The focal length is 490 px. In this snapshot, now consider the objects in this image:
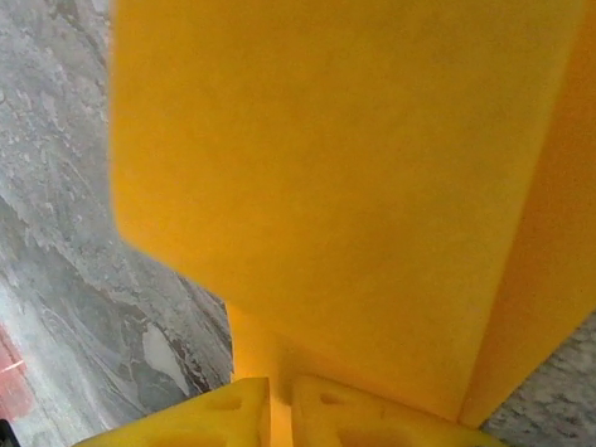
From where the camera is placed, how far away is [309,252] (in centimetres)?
7.6

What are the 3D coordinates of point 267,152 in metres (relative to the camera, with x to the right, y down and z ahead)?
(-0.005, -0.011, 0.075)

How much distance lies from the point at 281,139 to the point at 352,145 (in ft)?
0.040

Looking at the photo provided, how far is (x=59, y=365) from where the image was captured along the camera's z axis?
0.707 feet

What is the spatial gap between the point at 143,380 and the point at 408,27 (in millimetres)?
134

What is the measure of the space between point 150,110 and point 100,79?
27 millimetres

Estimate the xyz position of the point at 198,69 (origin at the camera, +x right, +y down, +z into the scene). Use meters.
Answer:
(-0.016, -0.025, 0.080)

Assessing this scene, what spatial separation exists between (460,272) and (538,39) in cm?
2.8

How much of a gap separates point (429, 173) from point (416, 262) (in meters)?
0.012

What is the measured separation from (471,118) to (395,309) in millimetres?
29

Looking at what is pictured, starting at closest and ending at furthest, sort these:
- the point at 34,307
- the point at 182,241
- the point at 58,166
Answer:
the point at 182,241
the point at 58,166
the point at 34,307

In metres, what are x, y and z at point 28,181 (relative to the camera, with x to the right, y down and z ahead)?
(-0.094, -0.014, 0.167)

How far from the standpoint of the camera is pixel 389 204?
64mm

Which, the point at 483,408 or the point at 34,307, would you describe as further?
the point at 34,307

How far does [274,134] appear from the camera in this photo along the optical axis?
2.87 inches

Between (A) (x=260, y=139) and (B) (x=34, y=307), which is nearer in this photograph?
(A) (x=260, y=139)

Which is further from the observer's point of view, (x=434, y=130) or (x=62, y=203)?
(x=62, y=203)

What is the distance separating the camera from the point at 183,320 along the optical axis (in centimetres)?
12.0

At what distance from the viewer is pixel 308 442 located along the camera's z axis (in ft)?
0.224

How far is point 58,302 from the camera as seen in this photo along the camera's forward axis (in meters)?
0.187

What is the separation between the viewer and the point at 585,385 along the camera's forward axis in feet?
0.187

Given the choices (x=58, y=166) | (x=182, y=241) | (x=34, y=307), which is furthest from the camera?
(x=34, y=307)

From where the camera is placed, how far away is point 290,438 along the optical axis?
98 mm
